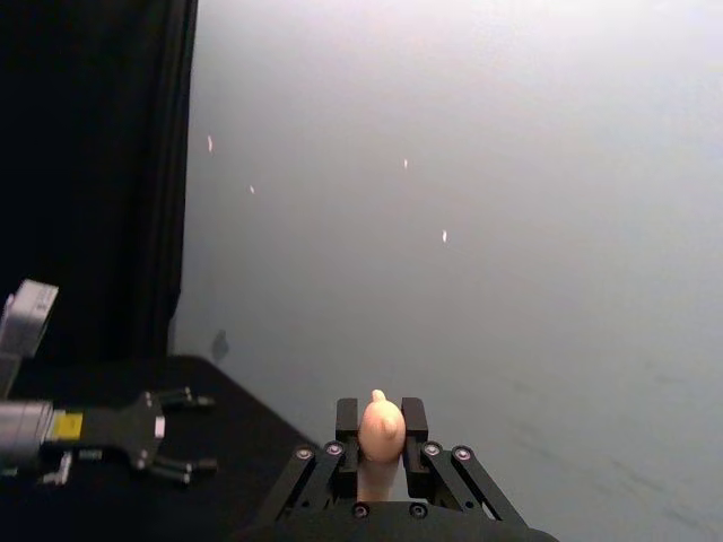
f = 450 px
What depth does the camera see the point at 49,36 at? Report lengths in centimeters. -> It's roughly 84.7 centimeters from the lens.
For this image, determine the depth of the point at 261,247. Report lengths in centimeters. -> Estimated at 81.0 centimeters.
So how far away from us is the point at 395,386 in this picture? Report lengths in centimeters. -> About 59.7 centimeters from the camera.
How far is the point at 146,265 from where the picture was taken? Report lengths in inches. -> It's about 38.9 inches away.
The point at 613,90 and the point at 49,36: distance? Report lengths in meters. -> Somewhere around 0.982 meters.
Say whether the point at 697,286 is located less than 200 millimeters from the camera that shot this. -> no
